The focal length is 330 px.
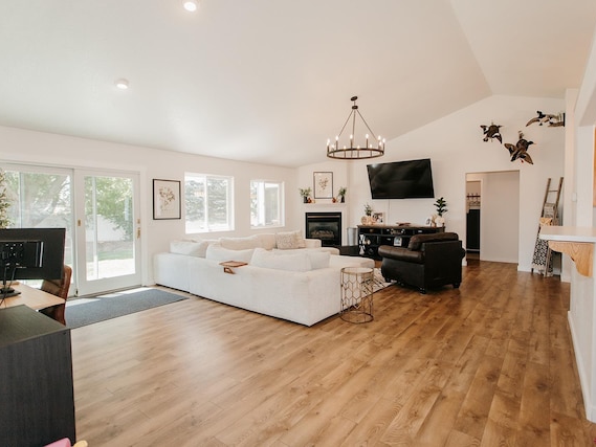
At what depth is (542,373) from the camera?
101 inches

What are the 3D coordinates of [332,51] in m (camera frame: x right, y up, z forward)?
(0.41, 2.03, 3.89)

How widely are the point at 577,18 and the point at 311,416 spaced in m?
4.47

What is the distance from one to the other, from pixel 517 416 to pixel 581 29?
13.0 feet

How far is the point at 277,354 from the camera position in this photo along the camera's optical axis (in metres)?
2.99

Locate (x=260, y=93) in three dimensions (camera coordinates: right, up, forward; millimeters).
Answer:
(-515, 1791, 4561)

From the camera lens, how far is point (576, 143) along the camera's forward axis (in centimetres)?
324

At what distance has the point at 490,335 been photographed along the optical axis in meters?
3.30

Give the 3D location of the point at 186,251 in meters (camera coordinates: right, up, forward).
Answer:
(-1.79, -0.46, 5.40)

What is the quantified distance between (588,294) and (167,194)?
5.84 meters

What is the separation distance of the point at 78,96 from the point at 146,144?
1.70 m

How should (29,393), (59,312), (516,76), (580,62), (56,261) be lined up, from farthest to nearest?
(516,76) > (580,62) > (59,312) > (56,261) > (29,393)

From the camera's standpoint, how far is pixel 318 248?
21.0 ft

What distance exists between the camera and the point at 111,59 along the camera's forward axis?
3.34 meters

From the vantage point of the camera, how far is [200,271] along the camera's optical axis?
4.89 m

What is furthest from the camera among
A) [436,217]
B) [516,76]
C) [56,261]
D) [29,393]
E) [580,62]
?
[436,217]

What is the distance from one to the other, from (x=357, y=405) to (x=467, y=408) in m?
0.72

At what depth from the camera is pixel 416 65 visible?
4587 millimetres

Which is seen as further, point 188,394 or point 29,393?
point 188,394

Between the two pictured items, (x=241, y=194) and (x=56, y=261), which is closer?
(x=56, y=261)

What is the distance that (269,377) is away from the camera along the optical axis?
2592 millimetres

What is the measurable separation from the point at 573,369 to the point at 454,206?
494cm

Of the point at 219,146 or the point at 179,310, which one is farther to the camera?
the point at 219,146
